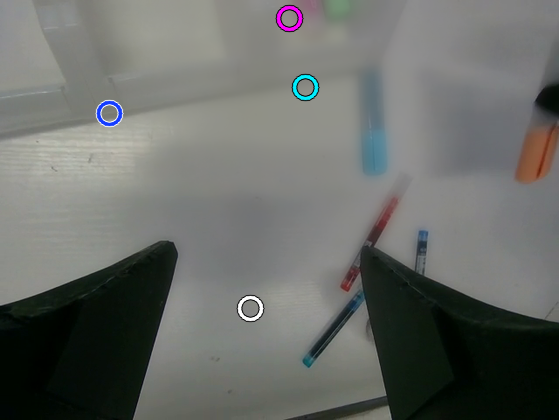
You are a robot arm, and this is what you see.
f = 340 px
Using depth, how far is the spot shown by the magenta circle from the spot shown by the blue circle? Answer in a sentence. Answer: They're about 17.5 centimeters apart.
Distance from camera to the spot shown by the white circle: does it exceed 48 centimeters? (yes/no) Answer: no
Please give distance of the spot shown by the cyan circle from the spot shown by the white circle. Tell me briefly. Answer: Estimated: 21.8 centimeters.
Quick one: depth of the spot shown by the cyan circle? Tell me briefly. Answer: Estimated at 32.2 centimeters.
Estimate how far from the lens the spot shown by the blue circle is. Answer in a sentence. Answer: The spot shown by the blue circle sits about 27.1 centimeters away.
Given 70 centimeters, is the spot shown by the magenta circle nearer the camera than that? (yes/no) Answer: yes
